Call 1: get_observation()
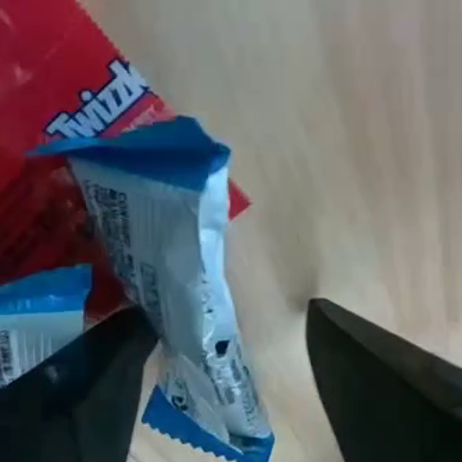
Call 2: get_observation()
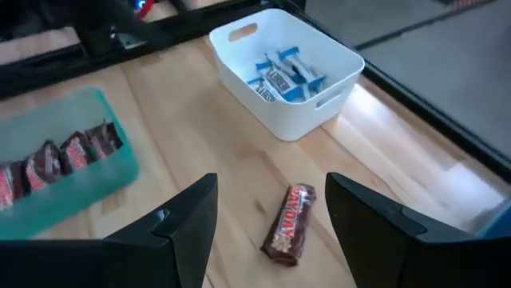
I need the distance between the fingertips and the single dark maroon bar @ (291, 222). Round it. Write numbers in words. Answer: Seven inches
